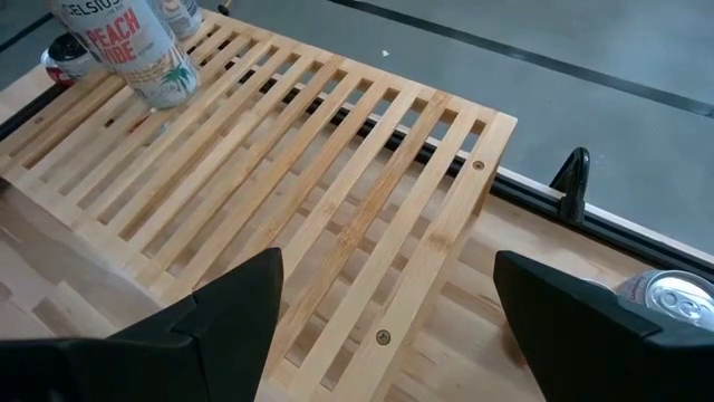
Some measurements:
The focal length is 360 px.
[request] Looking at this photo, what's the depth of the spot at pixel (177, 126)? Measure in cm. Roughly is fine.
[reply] 32
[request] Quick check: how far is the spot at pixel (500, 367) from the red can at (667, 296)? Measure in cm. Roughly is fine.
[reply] 16
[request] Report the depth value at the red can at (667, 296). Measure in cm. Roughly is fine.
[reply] 26
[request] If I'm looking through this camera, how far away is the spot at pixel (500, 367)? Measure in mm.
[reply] 351
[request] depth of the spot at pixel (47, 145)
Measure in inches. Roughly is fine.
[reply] 13
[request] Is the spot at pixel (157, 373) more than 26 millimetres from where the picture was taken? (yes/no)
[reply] Yes
